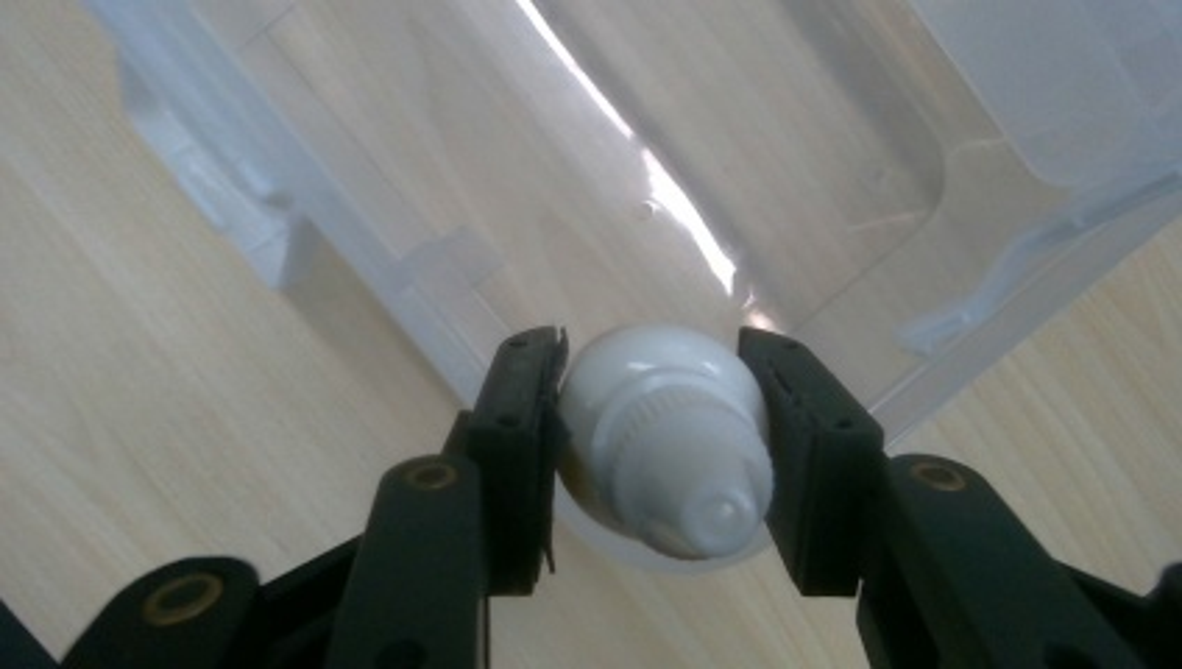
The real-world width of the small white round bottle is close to 0.026 metres.
